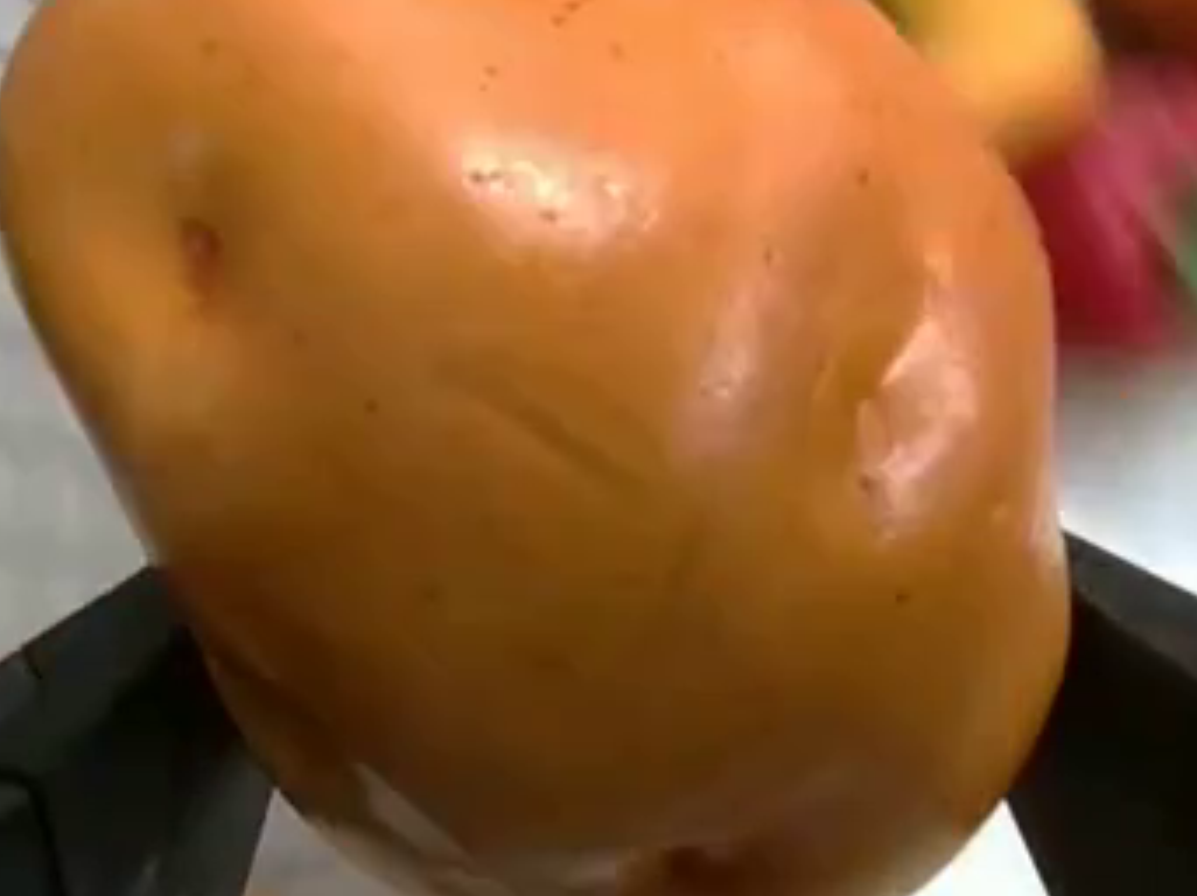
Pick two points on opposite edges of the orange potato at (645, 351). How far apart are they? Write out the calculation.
Physical size: about 6.2 cm
Edges: (131, 509), (1038, 232)
Size in pixels = sqrt((1038 - 131)^2 + (509 - 232)^2) = 948 px
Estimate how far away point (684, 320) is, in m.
0.061
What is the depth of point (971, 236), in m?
0.072
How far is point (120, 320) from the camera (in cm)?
6.7
